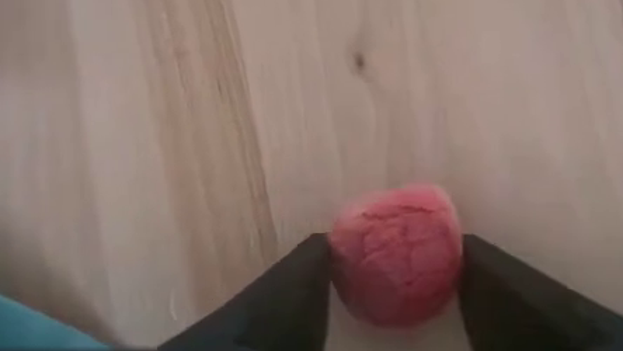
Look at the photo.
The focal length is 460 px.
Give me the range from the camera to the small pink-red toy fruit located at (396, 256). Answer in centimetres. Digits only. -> 8.8
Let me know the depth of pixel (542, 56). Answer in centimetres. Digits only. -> 10.0
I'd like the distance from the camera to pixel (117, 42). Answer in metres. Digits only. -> 0.124
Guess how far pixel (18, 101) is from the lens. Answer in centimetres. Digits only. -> 13.0
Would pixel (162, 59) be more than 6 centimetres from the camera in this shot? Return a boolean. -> true
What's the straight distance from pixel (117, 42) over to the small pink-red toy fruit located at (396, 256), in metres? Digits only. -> 0.091
